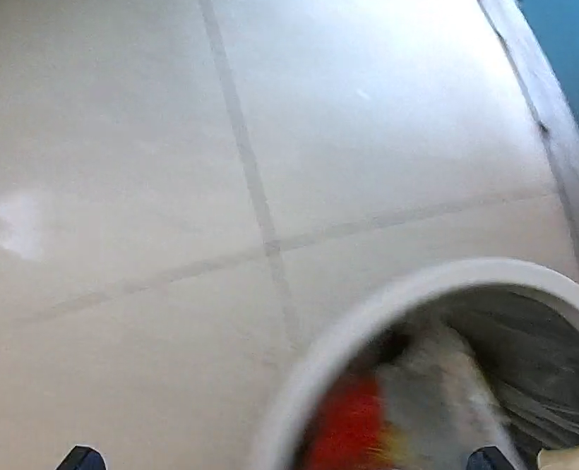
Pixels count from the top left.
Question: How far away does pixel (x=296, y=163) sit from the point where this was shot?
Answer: 45.8 cm

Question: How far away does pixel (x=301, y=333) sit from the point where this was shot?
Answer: 42.1 cm

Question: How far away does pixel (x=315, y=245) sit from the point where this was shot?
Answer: 44.1 cm

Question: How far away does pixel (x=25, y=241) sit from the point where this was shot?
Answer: 42.7 cm

